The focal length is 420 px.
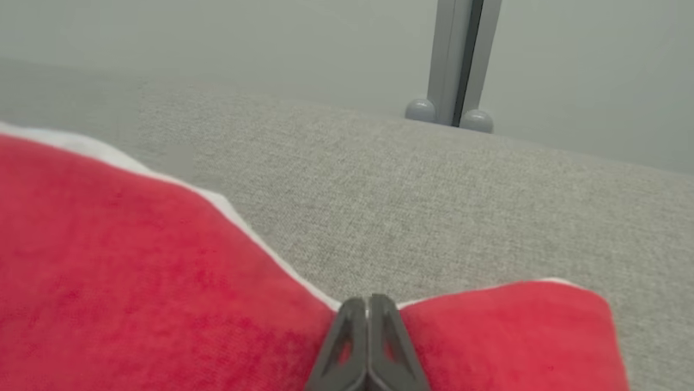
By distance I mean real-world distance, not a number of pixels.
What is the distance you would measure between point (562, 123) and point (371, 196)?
1.318 ft

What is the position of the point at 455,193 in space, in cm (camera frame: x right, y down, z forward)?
(4.2, -0.1, 16.5)

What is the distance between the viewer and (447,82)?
1.691 ft

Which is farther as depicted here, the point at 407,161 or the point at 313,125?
the point at 313,125

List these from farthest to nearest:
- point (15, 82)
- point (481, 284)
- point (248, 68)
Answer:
point (248, 68) → point (15, 82) → point (481, 284)

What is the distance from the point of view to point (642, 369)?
97 mm

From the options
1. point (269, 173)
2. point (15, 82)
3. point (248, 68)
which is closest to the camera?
point (269, 173)

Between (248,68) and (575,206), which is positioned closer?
(575,206)

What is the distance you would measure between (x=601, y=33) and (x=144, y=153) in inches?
16.96

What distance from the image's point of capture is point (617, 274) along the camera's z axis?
0.126 m

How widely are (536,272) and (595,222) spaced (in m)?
0.043

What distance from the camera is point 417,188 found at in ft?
0.545

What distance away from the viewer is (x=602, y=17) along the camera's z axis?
1.378ft

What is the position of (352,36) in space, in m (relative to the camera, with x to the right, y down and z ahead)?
(0.007, -0.181, 0.527)

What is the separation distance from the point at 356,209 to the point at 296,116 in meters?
0.089

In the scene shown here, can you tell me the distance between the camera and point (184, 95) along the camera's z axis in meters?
0.240

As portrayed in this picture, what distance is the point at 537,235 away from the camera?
0.470 ft

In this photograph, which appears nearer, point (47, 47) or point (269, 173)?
point (269, 173)

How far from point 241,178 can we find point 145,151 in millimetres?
49

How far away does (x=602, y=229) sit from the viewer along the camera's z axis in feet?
0.483

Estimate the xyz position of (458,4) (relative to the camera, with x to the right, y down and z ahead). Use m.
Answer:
(0.115, -0.195, 0.472)

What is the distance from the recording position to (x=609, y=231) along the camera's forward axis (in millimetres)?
146

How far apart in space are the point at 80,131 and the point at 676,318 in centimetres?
24.4
